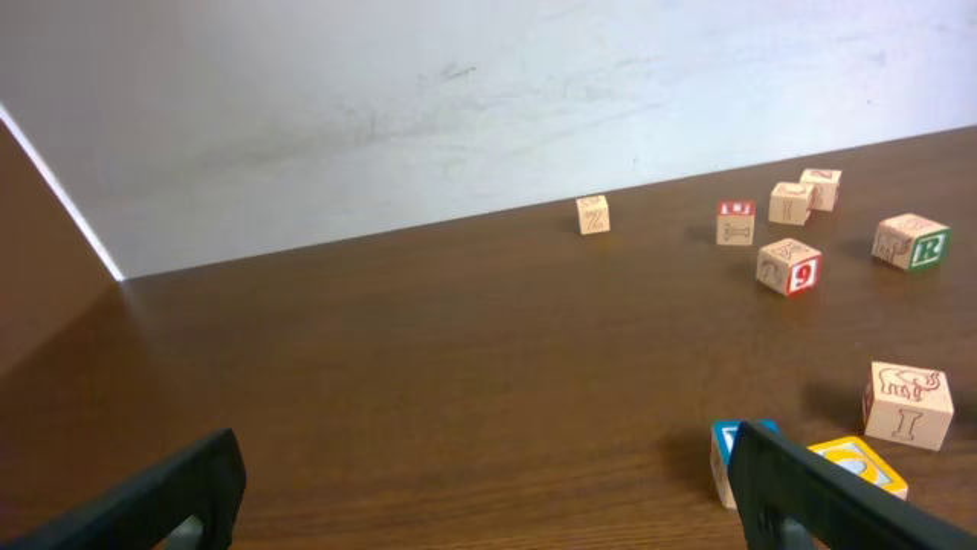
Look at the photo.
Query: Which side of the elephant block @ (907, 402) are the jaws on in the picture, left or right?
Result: left
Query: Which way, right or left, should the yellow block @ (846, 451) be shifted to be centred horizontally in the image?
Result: left
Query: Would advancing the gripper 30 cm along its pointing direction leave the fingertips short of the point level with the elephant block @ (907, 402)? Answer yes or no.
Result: No.
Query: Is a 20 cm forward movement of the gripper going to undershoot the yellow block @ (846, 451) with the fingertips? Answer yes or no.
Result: No.
